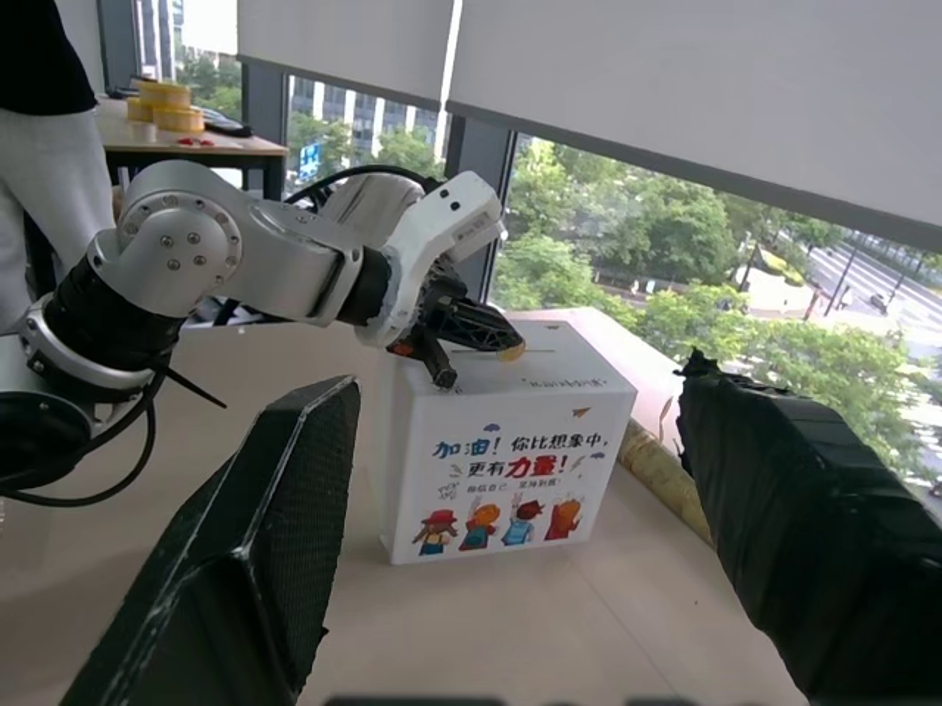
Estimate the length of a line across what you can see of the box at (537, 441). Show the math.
Real size ≈ 19.3 cm
Opposite edges: (386, 443), (619, 441)
Size in the image = √((619 - 386)² + (443 - 441)²) = 233 px
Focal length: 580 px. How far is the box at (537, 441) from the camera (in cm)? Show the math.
Depth = focal length × real size / size in the image = 580 × 19.3 / 233 = 48.0 cm
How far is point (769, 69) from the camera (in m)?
0.644
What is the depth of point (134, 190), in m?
0.285
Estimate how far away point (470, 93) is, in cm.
104.1
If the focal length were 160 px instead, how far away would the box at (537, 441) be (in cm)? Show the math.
Depth = focal length × real size / size in the image = 160 × 19.3 / 233 = 13.3 cm
